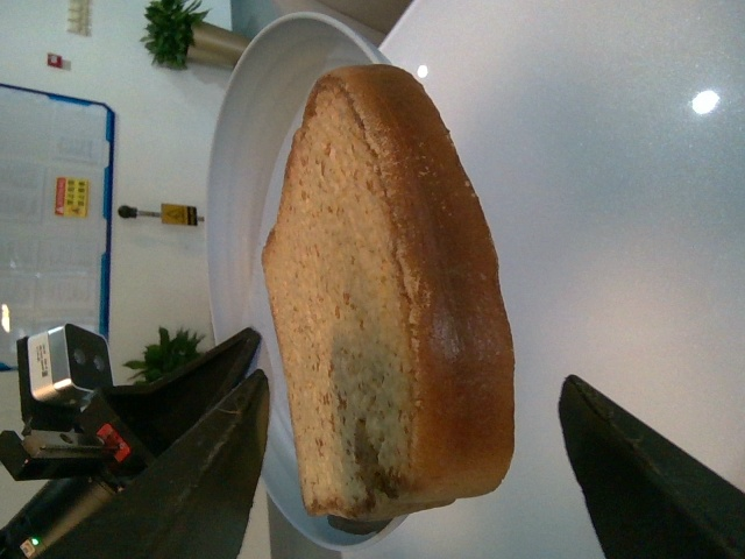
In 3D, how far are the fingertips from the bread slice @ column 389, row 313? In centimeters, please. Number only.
2.6
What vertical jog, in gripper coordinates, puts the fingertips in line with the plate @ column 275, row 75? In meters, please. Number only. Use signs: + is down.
-0.048
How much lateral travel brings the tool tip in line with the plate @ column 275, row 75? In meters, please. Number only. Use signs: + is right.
-0.051
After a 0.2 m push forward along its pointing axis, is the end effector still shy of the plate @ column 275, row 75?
no
